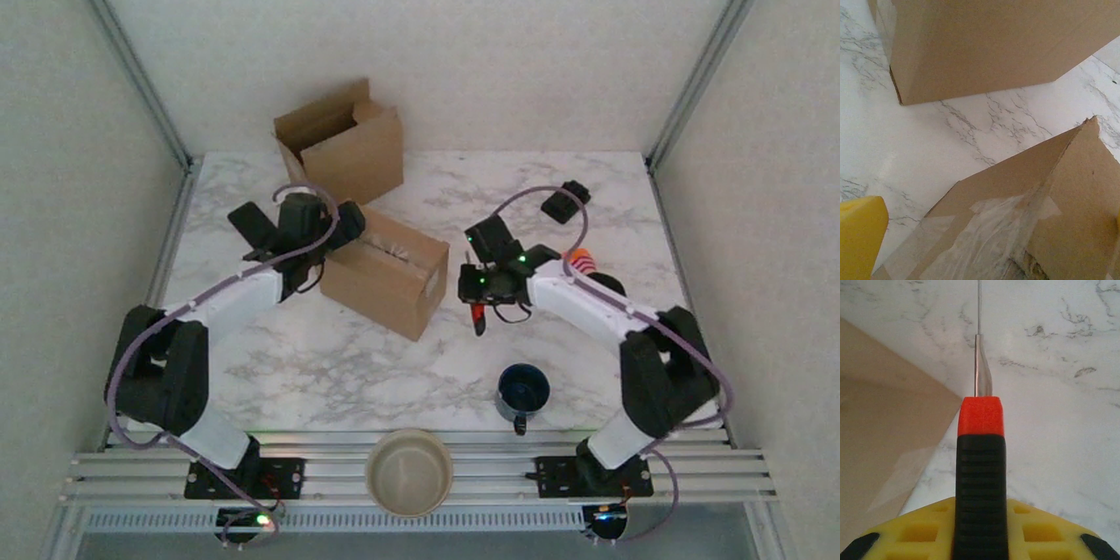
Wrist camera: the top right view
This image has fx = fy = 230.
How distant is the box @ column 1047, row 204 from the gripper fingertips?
0.024 m.
